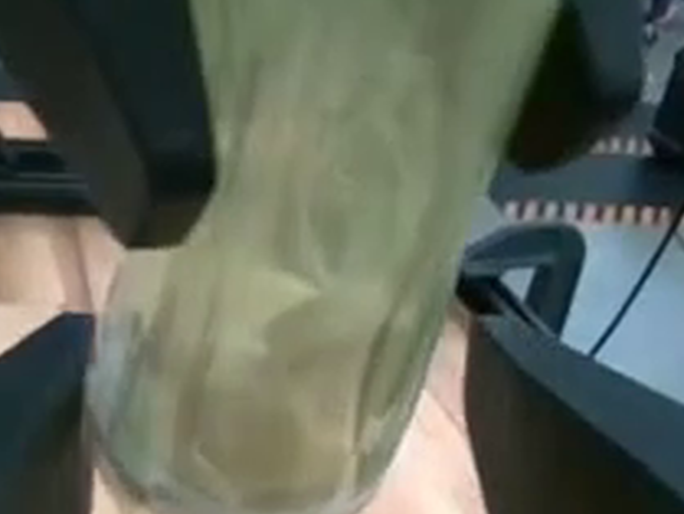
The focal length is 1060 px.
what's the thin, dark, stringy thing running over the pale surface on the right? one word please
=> cable
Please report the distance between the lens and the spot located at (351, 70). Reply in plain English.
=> Depth: 2.5in.
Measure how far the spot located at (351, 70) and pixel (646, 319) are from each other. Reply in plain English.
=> 105.3in
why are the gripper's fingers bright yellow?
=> they aren't yellow, they're dark, almost black
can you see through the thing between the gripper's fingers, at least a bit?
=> yes, it looks at least partly see-through.
